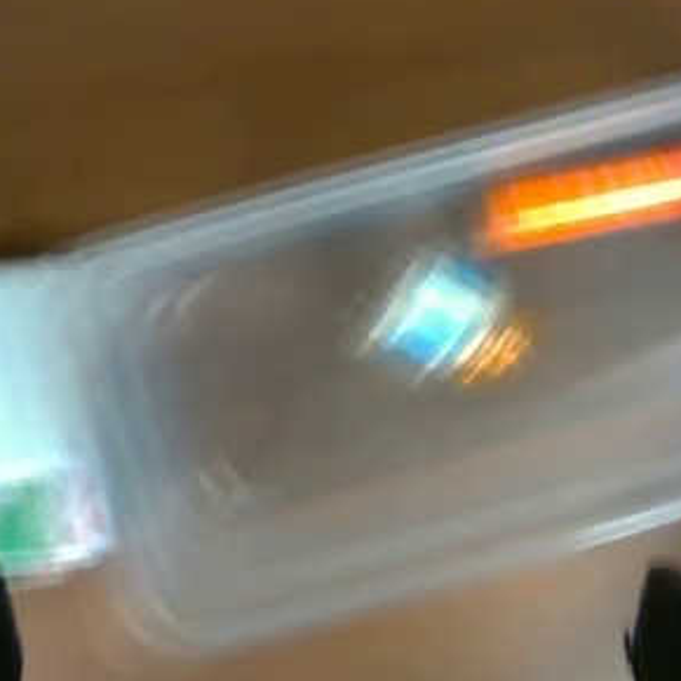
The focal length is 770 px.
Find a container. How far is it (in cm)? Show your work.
Location: (489, 348)
Edges: (517, 124), (632, 530)
Size in the image = sqrt((632 - 517)^2 + (530 - 124)^2) = 422 px
Real size: about 19.1 cm
Depth = focal length * real size / size in the image = 770 * 19.1 / 422 = 34.9 cm
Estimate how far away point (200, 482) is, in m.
0.337
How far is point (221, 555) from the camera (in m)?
0.340
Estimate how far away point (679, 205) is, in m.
0.336
